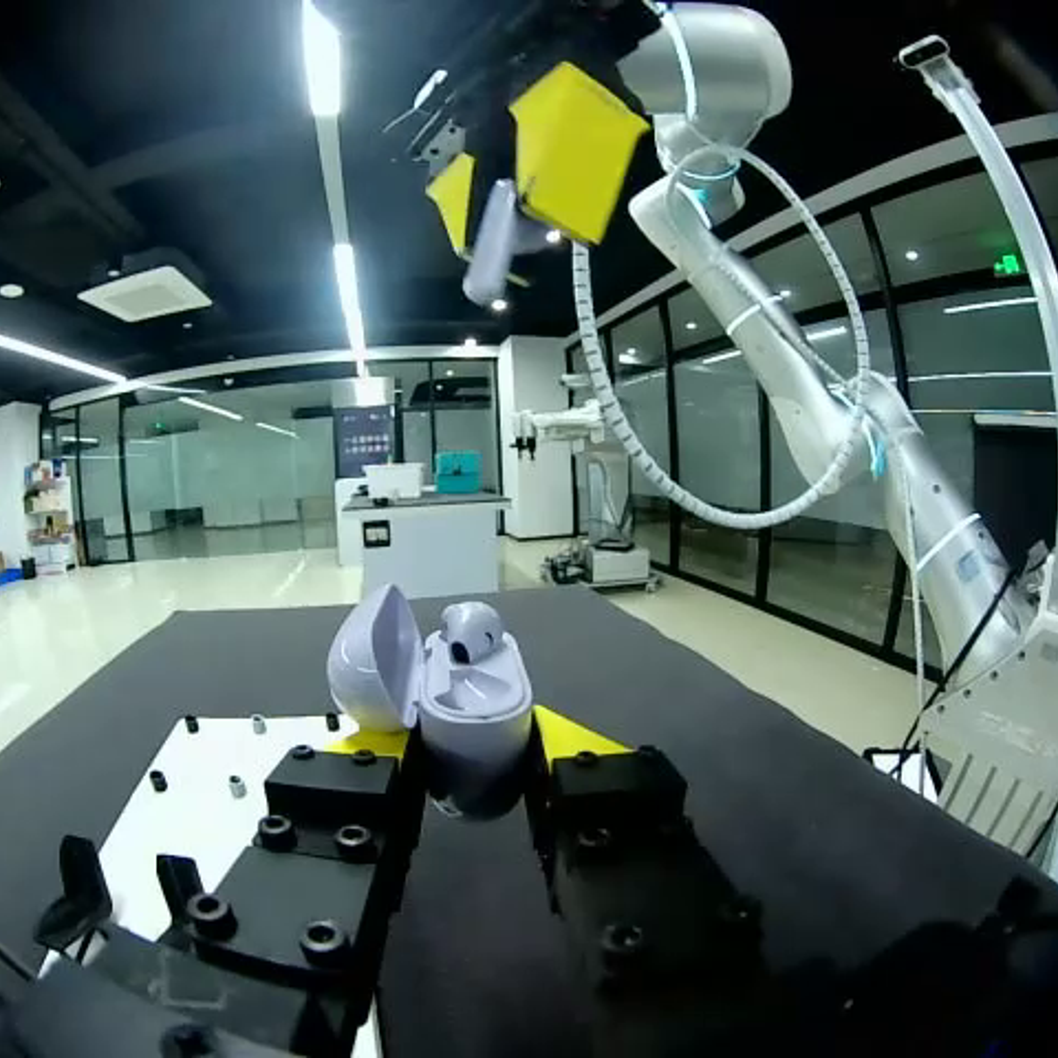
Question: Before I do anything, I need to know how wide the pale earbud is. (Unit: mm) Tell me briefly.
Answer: Looks like 16 millimetres.

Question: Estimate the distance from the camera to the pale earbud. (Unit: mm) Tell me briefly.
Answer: Around 117 millimetres.

